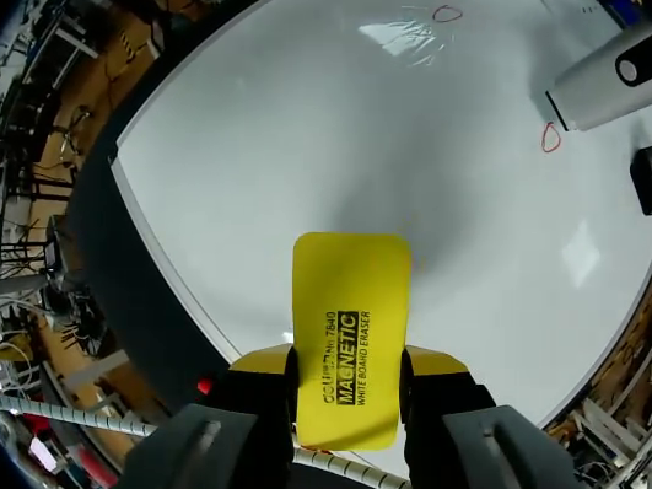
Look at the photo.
I'd like to know the distance between the eraser at (348, 329) and the surface at (210, 97).
(A) 0.230 meters
(B) 0.423 meters
A
Looking at this photo, what's the depth of the surface at (141, 178)?
(A) 0.116 meters
(B) 0.213 meters
(C) 0.063 meters
B
How far would I have to move to get from the surface at (310, 63) to the surface at (198, 167) in a straight line?
(A) 0.132 meters
(B) 0.239 meters
A
Which sits closer to the camera, the surface at (166, 66) or the eraser at (348, 329), in this frame?
(A) the surface at (166, 66)
(B) the eraser at (348, 329)
B
Range to the surface at (414, 245)?
(A) 0.731 meters
(B) 0.089 meters
(C) 0.179 meters
(D) 0.362 meters
C
how far away is the surface at (310, 63) from the camera in this shot
(A) 0.183 meters
(B) 0.313 meters
A
